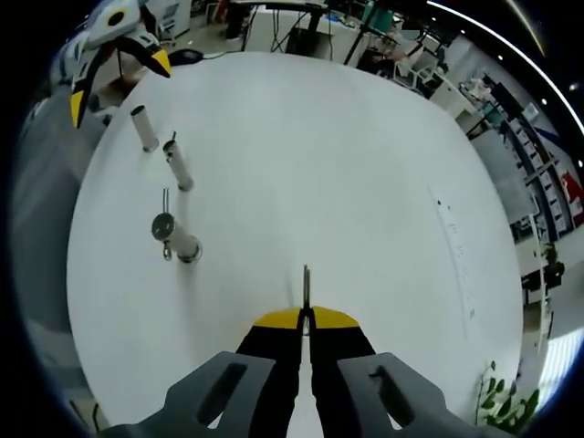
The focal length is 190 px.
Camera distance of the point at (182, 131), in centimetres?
Approx. 21 centimetres
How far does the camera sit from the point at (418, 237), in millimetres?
Approx. 240 millimetres
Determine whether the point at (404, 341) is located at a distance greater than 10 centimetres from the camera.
Yes
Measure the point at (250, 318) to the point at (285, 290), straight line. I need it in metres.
Approx. 0.04 metres
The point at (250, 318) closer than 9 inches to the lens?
Yes
